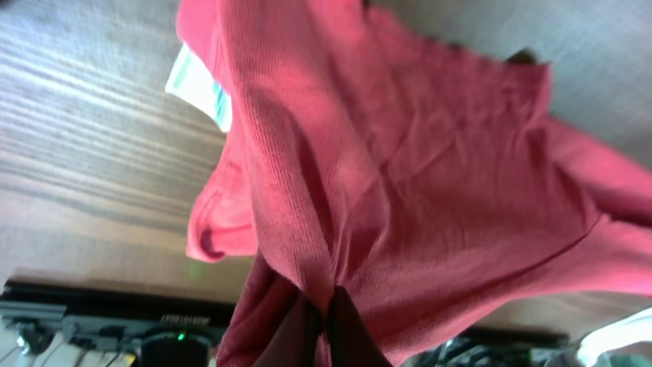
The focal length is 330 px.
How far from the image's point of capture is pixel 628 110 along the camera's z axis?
222 millimetres

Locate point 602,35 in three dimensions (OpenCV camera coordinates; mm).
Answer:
(153, -83, 182)

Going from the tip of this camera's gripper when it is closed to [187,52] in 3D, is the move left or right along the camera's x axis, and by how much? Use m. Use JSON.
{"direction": "left", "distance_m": 0.067}

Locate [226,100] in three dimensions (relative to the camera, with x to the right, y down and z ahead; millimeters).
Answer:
(-53, -44, 173)

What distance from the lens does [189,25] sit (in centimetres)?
15.2

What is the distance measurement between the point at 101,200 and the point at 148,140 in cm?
6.9

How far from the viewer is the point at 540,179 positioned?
247 mm

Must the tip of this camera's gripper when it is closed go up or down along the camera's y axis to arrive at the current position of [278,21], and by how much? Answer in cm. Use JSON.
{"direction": "up", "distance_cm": 10.6}

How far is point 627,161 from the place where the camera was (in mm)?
251

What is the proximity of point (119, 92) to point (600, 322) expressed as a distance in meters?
0.73

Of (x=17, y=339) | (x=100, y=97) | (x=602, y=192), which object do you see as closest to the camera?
(x=100, y=97)

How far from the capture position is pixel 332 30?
16.1 cm

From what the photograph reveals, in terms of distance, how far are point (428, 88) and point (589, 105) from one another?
11.5cm

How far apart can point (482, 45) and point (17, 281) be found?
0.40 m

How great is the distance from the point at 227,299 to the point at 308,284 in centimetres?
28.6

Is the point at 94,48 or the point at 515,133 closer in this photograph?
the point at 94,48

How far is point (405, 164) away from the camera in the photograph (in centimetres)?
22.1

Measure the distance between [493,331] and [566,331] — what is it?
163 millimetres

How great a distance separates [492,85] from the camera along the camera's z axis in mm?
196

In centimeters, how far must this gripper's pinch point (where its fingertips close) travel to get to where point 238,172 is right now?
12.7

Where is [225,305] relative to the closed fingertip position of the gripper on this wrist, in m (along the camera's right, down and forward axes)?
(-0.106, 0.094, 0.254)

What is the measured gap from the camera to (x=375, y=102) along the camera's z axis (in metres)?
0.19

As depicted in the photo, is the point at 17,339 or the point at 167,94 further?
the point at 17,339

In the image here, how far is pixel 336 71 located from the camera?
0.17 metres

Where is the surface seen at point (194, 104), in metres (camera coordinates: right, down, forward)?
(-0.072, -0.043, 0.179)

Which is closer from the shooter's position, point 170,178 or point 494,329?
point 170,178

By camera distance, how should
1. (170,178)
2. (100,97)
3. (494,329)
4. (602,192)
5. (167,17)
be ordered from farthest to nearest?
(494,329) → (602,192) → (170,178) → (100,97) → (167,17)
